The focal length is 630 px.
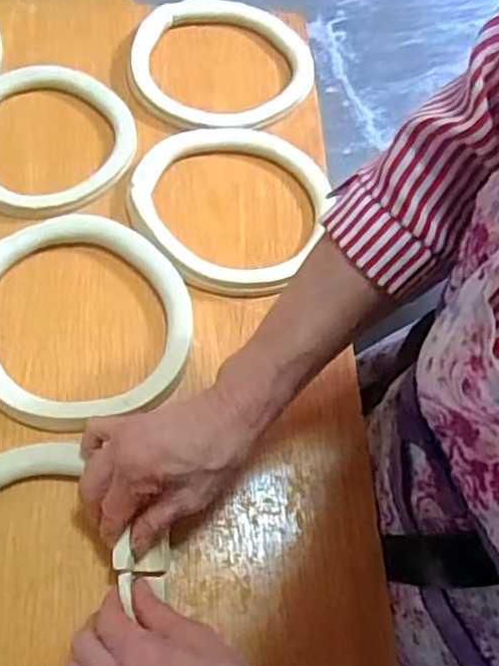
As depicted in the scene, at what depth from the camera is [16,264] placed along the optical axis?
0.525 m

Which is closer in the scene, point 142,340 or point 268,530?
point 268,530

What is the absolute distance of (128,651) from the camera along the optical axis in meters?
0.336

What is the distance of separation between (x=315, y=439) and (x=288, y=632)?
0.144 m

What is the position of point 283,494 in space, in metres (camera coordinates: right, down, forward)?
(0.022, 0.121, 0.468)

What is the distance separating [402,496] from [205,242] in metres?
0.273

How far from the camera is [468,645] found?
38.4 centimetres

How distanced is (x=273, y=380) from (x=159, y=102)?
1.233 ft

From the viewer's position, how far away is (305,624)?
1.398 ft

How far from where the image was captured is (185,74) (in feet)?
2.239

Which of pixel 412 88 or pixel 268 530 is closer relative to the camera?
pixel 268 530

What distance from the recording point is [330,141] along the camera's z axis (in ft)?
2.158

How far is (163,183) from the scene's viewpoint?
0.600 meters

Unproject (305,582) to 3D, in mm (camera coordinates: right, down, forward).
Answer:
(36, 175, 440)

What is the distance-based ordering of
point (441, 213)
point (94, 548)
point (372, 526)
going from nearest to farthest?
point (441, 213) → point (94, 548) → point (372, 526)

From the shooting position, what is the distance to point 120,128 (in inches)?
23.26

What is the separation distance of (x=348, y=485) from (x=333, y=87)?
0.432m

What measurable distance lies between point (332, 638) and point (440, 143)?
0.312 meters

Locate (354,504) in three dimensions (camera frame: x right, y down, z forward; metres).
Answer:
(0.073, 0.127, 0.474)

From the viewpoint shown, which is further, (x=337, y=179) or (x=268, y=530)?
(x=337, y=179)

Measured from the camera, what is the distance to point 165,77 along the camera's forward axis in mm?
678

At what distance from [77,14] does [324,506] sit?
0.586 metres

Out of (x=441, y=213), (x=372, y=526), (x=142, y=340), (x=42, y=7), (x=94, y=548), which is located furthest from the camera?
(x=42, y=7)
